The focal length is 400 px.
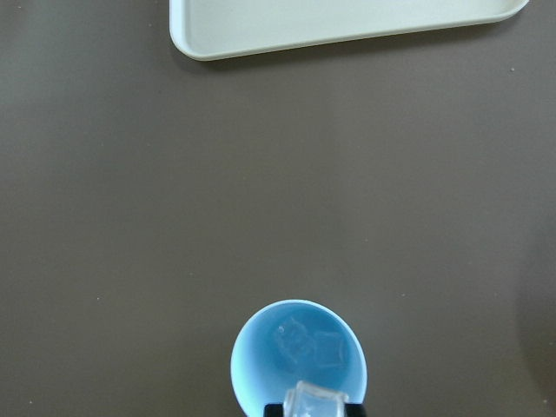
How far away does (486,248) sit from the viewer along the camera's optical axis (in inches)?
11.70

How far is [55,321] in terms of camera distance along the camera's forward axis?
13.34 inches

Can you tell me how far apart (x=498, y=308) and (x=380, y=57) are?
0.217m

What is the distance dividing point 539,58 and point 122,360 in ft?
1.345

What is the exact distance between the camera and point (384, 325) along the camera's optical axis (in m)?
0.298

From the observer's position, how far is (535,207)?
0.974ft

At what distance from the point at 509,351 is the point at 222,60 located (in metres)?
0.325

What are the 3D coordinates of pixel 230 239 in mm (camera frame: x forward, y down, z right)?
(328, 26, -40)

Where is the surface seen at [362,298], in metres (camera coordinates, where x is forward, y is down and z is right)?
(0.304, 0.069, 0.063)

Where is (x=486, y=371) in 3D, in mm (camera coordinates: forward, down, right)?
(282, 116, 146)

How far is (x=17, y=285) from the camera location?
35.0 centimetres

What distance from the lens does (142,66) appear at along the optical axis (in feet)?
1.218

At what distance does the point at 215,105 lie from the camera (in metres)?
0.352

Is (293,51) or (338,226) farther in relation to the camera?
(293,51)

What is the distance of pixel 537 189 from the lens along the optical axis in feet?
0.981

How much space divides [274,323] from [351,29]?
0.250m

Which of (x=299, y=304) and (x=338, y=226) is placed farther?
(x=338, y=226)

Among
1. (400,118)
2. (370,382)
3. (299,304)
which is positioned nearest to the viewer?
(299,304)

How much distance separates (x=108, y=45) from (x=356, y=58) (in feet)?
0.766

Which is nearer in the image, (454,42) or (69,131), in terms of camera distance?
(454,42)

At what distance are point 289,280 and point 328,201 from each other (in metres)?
0.070

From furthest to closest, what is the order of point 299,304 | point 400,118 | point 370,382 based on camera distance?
1. point 400,118
2. point 370,382
3. point 299,304

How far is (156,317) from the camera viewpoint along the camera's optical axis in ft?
1.070
